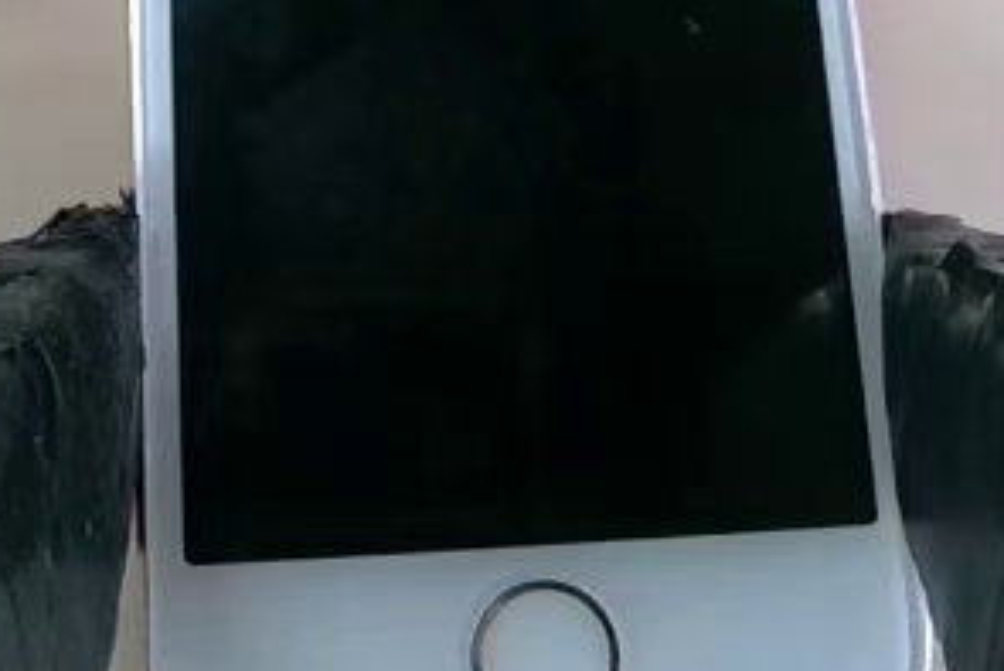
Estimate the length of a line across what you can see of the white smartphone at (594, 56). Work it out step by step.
Real size ≈ 5.4 cm
Edge pixels: (133, 70), (854, 49)
Apparent size = √((854 − 133)² + (70 − 49)²) = 721 px
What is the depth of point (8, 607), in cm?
6.5
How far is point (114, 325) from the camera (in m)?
0.089
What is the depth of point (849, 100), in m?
0.099
